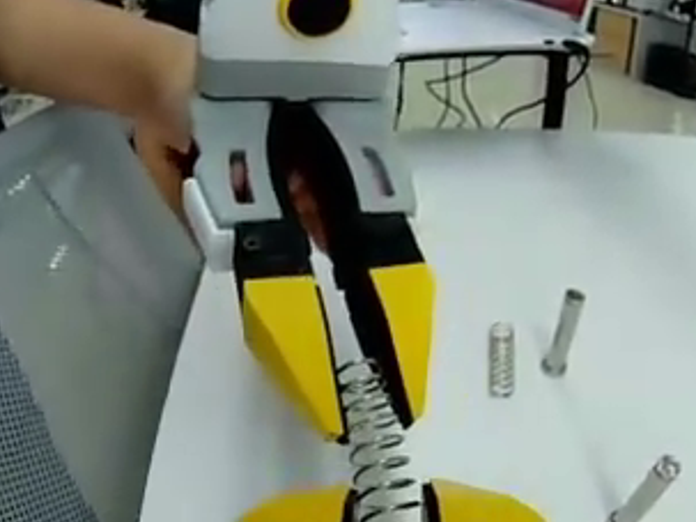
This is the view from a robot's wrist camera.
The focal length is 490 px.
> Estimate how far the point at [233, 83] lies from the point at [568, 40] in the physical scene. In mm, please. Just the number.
439
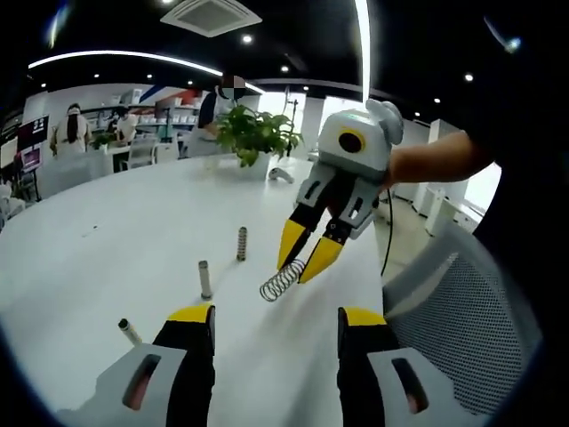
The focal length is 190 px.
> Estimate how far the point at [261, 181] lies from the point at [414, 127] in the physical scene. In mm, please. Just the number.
5516
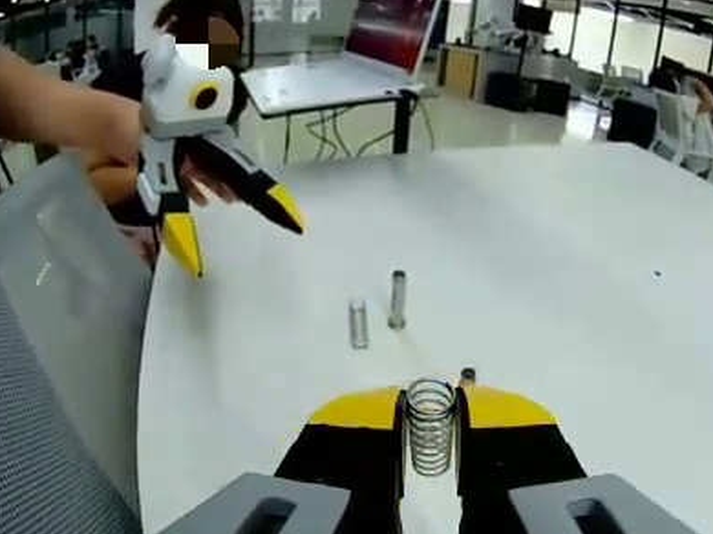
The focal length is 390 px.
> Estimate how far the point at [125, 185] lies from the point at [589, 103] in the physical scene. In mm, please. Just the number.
6039
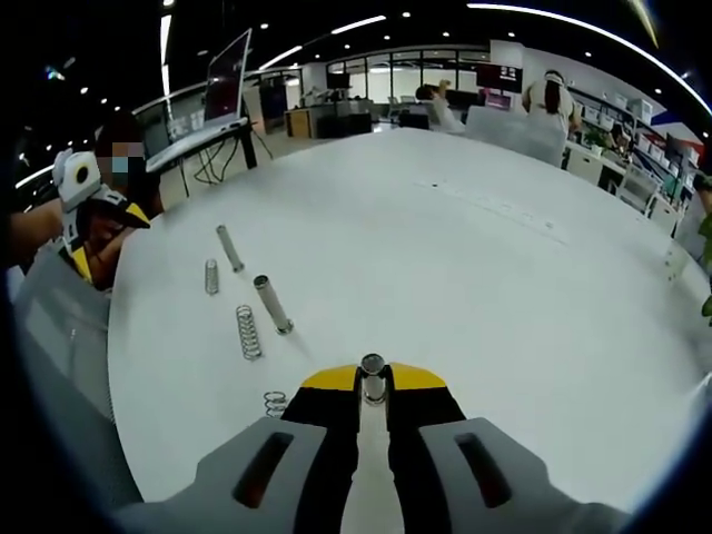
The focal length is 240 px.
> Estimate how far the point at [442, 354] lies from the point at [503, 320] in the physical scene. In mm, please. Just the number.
68
